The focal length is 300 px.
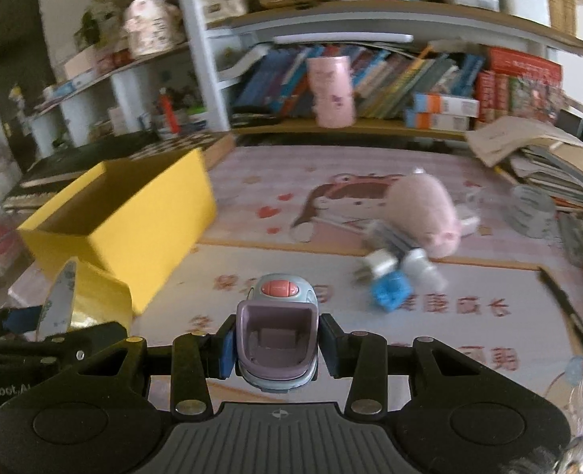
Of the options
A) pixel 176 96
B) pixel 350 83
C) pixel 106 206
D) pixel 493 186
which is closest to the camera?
pixel 493 186

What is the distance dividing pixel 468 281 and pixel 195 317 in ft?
1.000

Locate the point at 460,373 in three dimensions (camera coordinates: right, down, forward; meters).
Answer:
(0.046, 0.036, 0.066)

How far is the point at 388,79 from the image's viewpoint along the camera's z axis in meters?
0.597

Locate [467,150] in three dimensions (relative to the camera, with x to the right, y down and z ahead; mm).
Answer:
(405, -201, 581)

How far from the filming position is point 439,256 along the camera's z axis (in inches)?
11.91

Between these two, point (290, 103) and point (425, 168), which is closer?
point (425, 168)

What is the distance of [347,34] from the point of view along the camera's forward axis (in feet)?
1.785

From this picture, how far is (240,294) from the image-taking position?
1.059 feet

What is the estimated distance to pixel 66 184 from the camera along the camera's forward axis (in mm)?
754

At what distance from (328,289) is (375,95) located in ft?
1.735

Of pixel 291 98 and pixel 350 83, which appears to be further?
pixel 291 98

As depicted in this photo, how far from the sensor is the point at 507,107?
55.4 centimetres

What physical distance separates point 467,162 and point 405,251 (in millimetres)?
369

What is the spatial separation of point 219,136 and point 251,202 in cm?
29.4

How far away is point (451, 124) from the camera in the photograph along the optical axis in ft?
1.831

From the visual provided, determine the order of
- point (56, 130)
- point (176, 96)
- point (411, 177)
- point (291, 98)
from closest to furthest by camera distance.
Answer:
point (411, 177), point (291, 98), point (176, 96), point (56, 130)

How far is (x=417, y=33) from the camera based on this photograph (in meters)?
0.574

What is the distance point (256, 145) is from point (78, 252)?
0.563 m

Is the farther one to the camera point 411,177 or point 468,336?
point 411,177

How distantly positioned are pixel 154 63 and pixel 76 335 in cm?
114.3

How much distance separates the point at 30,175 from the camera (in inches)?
38.36

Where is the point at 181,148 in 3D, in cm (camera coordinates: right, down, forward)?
(-25.9, -21.4, 65.4)
